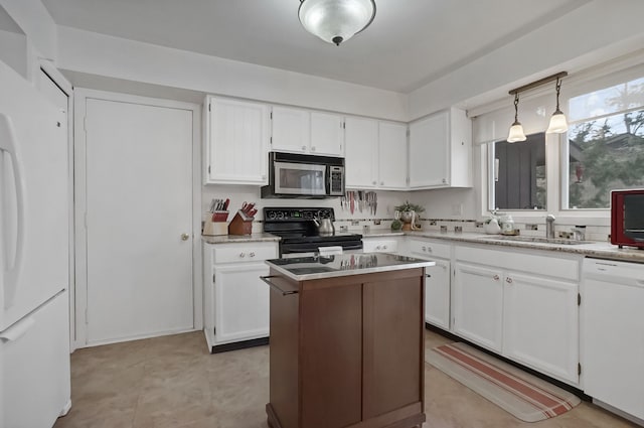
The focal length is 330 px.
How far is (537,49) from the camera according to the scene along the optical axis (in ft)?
8.15

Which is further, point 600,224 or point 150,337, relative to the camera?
point 150,337

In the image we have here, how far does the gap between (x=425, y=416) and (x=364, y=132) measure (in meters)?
2.78

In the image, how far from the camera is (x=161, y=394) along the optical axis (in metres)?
2.14

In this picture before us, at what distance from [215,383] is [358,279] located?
1.42 metres

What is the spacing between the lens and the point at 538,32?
2459 millimetres

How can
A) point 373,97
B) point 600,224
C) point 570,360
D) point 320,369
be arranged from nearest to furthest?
point 320,369
point 570,360
point 600,224
point 373,97

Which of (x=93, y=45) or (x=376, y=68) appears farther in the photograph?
(x=376, y=68)

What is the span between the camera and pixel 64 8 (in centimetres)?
224

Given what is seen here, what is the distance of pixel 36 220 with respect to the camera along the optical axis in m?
1.50

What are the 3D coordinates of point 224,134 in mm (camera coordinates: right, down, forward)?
(-878, -719, 3023)

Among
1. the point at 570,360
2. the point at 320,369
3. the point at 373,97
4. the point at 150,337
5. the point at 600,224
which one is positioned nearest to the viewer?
the point at 320,369

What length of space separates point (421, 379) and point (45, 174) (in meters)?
2.11

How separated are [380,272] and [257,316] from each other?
163 centimetres

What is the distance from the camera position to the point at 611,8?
6.75ft

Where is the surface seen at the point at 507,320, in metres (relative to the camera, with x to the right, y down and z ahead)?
(1.36, 0.78, 2.44)

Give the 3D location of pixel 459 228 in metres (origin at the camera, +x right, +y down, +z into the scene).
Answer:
(1.50, 0.15, 3.65)

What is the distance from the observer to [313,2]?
176cm

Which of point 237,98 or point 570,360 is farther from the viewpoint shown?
point 237,98

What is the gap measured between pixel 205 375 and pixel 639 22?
3.54m

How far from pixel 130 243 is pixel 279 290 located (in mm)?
2096

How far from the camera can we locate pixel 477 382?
2.26 meters

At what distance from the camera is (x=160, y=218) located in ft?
10.3
